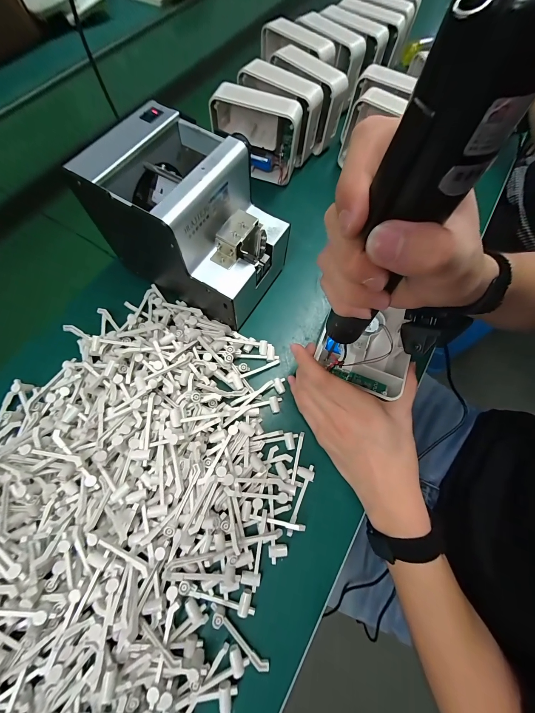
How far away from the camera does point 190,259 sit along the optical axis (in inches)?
11.36

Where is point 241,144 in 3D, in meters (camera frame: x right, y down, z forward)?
(-0.025, -0.205, 0.258)

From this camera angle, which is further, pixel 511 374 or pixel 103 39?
pixel 103 39

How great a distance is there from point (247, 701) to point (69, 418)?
0.30m

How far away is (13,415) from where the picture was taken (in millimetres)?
287

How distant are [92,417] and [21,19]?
0.84 metres

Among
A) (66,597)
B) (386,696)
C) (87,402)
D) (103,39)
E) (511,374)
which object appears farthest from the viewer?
(386,696)

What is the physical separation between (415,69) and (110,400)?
0.68m

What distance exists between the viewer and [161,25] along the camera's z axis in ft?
2.07

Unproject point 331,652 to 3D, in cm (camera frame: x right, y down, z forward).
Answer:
(27.9, 128.6, 115.6)

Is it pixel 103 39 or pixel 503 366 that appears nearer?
pixel 503 366

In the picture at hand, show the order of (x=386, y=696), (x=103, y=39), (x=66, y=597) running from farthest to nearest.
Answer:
(x=386, y=696) → (x=103, y=39) → (x=66, y=597)

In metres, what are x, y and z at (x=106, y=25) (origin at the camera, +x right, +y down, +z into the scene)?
(-0.358, -0.740, 0.595)

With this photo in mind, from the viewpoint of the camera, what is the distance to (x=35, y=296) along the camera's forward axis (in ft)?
1.31

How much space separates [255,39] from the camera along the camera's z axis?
1.873 feet

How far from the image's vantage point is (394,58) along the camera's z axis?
1.718 feet

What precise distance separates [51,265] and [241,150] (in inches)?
13.65

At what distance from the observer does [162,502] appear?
25.8 centimetres

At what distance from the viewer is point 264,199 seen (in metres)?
0.44

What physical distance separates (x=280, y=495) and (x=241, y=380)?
5.11 inches

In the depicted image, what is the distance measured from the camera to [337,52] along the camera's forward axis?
429 mm

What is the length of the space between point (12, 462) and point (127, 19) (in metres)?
0.96

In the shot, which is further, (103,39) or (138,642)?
(103,39)
